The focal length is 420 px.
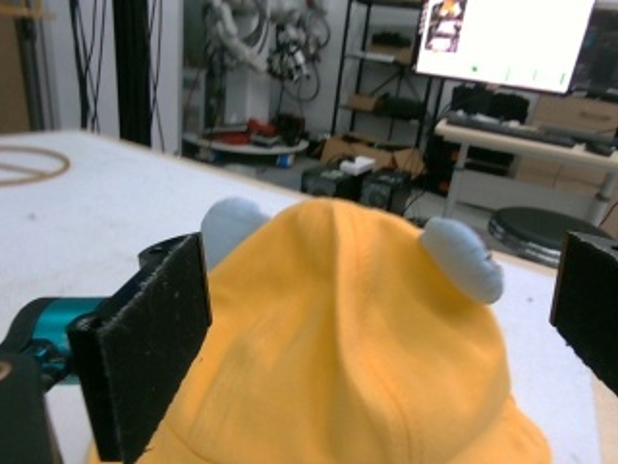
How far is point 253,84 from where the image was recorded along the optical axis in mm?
3073

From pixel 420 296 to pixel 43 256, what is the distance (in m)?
0.31

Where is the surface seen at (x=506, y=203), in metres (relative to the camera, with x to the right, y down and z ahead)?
(0.871, -0.123, 1.791)

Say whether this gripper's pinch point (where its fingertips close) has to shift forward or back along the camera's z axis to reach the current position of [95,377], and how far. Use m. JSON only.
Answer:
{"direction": "back", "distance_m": 0.052}

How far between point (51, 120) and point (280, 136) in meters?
1.65

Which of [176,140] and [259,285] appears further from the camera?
[176,140]

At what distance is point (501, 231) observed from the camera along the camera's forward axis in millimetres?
1032

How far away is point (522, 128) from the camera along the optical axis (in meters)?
1.55

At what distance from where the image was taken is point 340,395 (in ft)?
0.51

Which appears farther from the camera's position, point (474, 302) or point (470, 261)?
point (474, 302)

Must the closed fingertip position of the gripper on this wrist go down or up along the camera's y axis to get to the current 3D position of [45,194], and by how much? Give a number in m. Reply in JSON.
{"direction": "up", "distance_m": 0.047}

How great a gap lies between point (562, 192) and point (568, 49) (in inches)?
22.63

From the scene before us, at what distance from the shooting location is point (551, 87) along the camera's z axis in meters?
1.51

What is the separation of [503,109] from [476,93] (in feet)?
0.73

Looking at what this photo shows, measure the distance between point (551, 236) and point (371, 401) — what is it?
1009 mm

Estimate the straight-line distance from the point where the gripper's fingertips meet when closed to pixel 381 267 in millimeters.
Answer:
81

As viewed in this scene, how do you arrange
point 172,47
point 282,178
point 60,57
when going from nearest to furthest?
1. point 60,57
2. point 172,47
3. point 282,178

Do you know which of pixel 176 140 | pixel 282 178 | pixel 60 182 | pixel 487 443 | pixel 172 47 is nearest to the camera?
pixel 487 443

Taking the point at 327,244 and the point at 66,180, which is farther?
the point at 66,180

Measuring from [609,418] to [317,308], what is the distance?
0.688ft

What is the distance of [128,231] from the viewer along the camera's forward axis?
16.26 inches

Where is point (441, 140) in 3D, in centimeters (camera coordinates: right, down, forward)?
(90.7, -62.8, 282.0)

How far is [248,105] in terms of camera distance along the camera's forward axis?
310.7cm

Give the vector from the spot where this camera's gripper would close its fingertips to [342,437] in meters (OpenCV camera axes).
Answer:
(-0.004, 0.069, 0.042)

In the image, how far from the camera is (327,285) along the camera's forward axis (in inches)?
7.35

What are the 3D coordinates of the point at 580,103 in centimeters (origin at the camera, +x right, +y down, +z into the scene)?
(140.5, -66.6, 207.4)

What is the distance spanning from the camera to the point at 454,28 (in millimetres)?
1592
